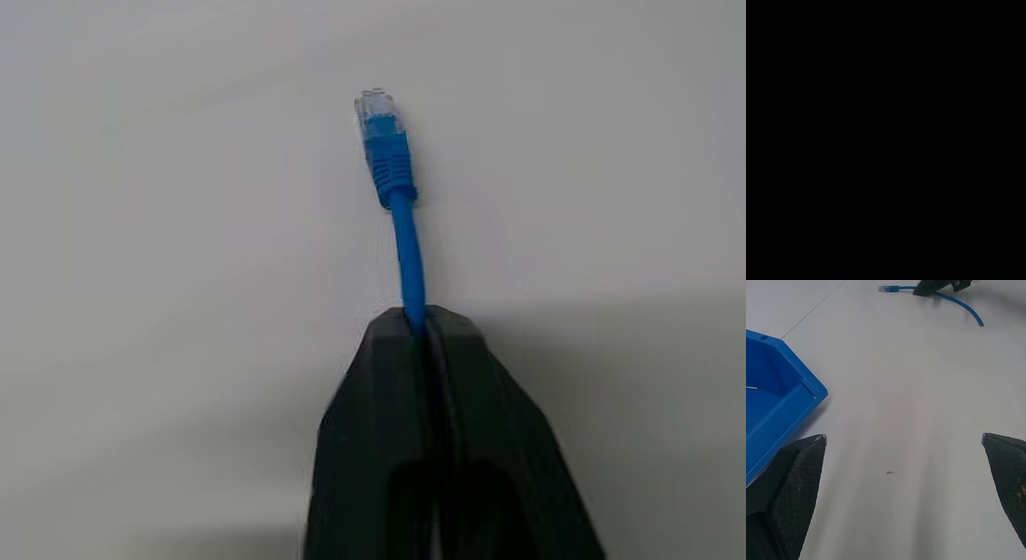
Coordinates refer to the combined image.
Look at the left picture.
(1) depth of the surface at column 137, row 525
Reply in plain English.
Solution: The camera's distance to the surface at column 137, row 525 comes out to 0.094 m.
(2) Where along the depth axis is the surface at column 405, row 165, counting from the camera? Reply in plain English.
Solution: In this image, the depth of the surface at column 405, row 165 is roughly 0.107 m.
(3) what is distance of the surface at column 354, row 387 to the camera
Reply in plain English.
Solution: The depth of the surface at column 354, row 387 is 0.069 m.
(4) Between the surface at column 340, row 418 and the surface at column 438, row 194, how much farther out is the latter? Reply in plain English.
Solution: From the viewpoint, the surface at column 438, row 194 is farther than the surface at column 340, row 418 by approximately 0.056 m.
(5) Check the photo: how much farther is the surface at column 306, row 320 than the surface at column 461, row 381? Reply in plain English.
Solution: How much farther the surface at column 306, row 320 is than the surface at column 461, row 381 from the camera: 0.039 m.
